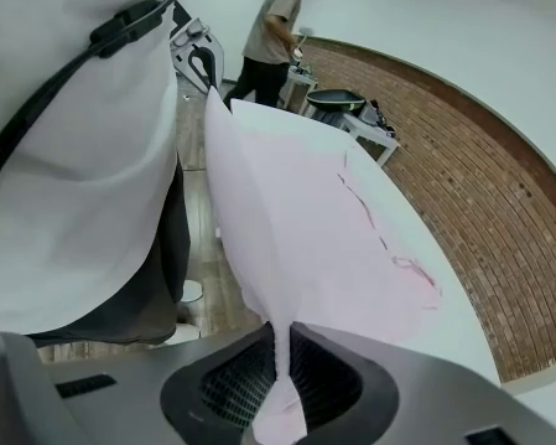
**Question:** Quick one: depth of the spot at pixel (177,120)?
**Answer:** 1960mm

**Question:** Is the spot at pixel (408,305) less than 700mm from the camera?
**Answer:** yes

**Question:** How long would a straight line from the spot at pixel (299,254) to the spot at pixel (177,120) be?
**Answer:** 2448mm

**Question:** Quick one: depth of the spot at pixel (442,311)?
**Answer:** 296mm

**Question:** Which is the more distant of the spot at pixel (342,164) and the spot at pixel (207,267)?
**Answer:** the spot at pixel (207,267)

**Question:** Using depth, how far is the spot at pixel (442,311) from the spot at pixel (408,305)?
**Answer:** 135mm

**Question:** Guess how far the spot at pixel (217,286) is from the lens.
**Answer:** 964mm

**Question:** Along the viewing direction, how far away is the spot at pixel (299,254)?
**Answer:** 268mm

